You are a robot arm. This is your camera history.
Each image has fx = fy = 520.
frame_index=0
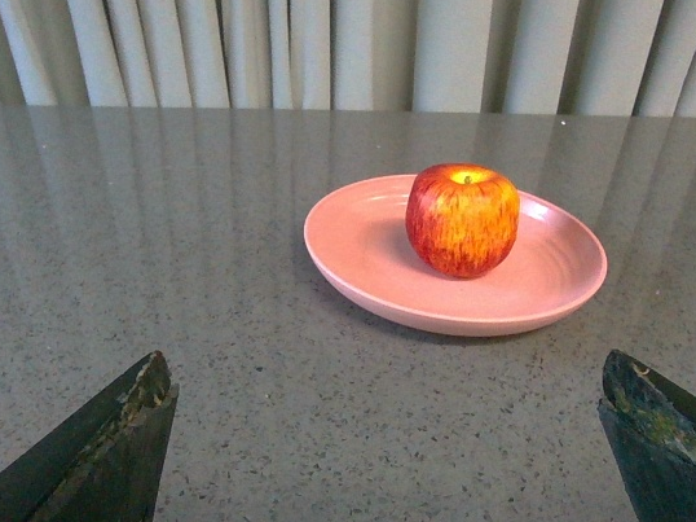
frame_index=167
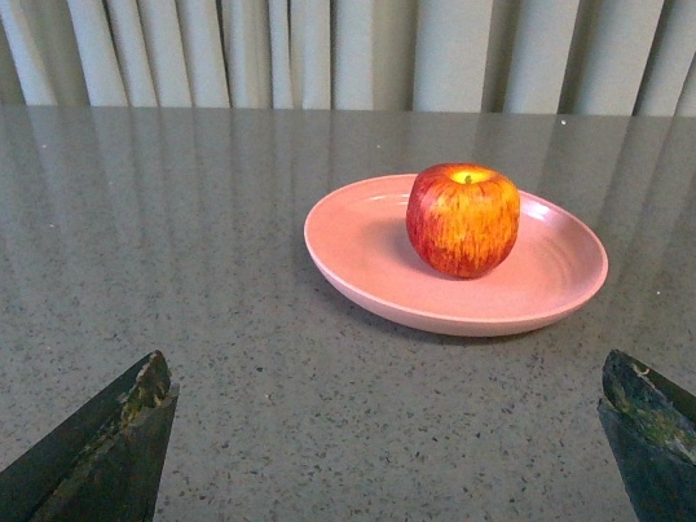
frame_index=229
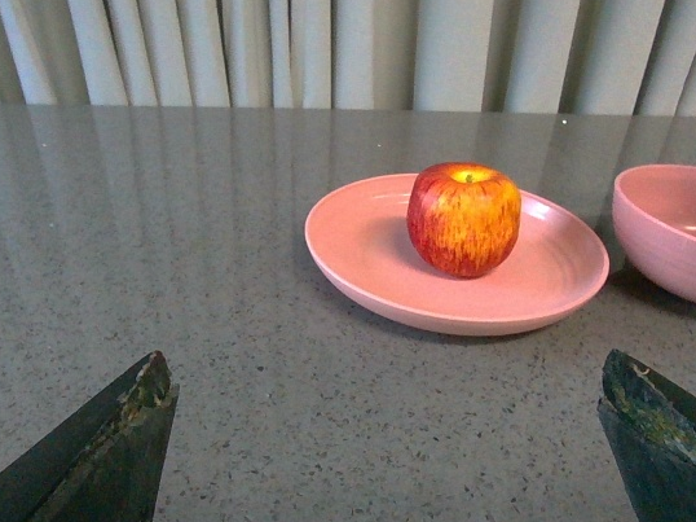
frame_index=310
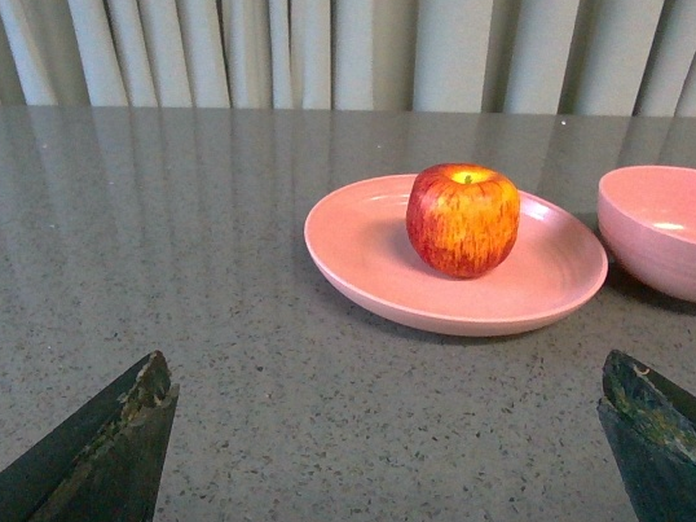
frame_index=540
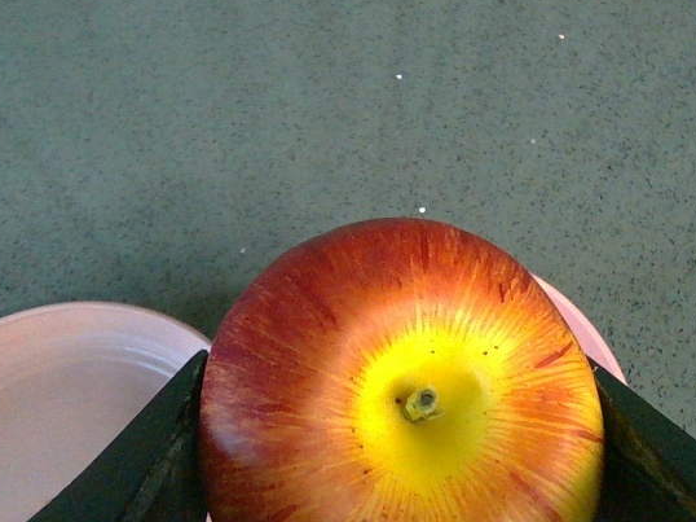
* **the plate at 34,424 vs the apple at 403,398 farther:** The plate.
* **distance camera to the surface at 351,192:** 30.1 cm.
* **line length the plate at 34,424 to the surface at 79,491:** 20.1 cm.
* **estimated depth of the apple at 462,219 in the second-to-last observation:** 30.4 cm.
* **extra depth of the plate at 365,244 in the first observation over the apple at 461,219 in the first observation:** 6.9 cm.
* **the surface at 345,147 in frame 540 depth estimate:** 31.7 cm.
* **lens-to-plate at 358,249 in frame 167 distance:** 36.7 cm.
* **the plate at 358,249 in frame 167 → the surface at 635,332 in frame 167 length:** 18.0 cm.
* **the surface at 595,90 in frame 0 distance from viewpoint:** 71.7 cm.
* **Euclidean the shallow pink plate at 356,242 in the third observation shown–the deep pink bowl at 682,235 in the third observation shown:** 19.6 cm.
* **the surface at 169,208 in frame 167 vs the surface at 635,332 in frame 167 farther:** The surface at 169,208 in frame 167.
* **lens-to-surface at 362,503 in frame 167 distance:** 20.4 cm.
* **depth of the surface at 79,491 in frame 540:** 6.4 cm.
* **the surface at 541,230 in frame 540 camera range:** 29.1 cm.
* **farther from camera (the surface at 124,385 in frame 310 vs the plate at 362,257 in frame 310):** The plate at 362,257 in frame 310.
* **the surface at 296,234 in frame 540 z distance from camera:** 28.6 cm.
